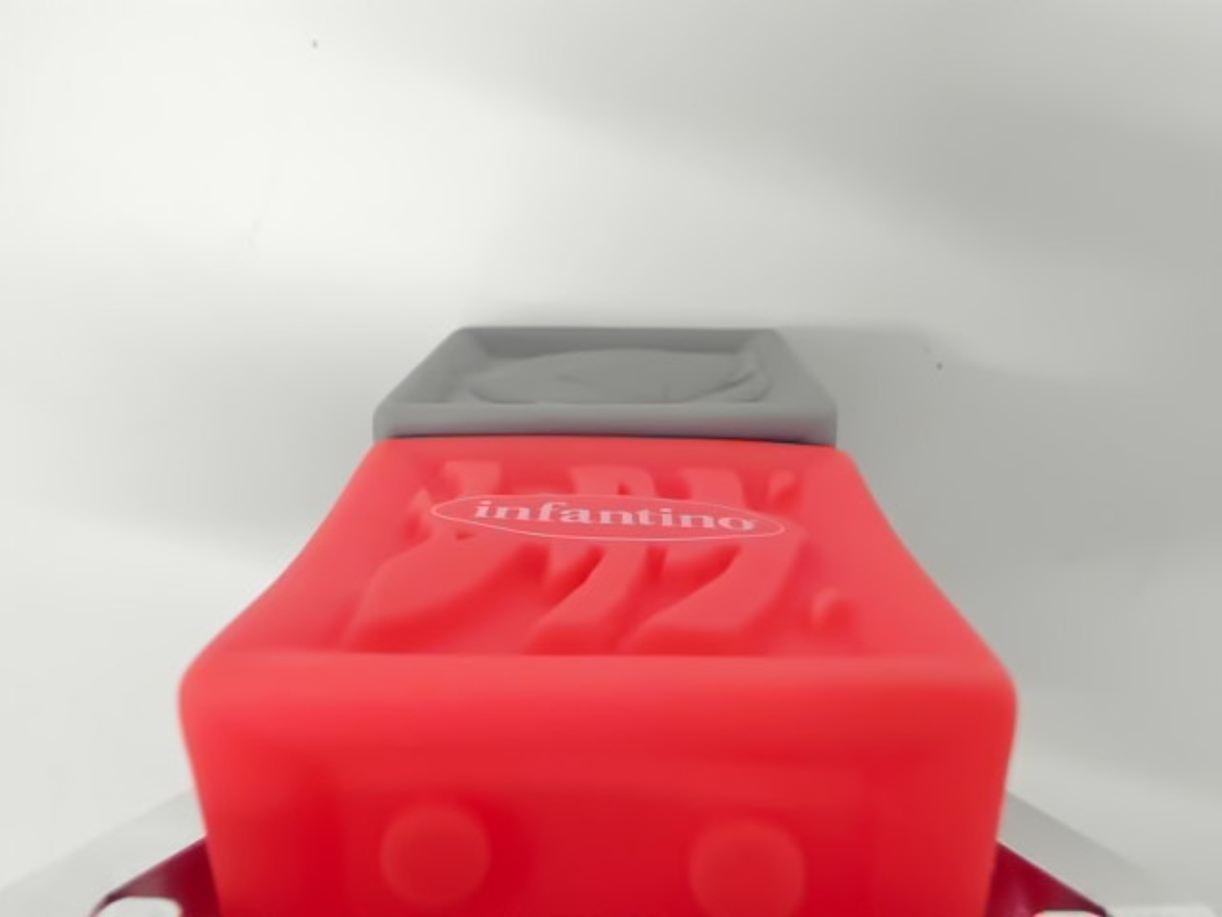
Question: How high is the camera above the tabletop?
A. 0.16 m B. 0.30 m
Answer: A.

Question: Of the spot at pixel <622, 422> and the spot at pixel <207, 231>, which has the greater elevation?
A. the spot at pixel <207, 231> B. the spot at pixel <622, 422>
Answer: B.

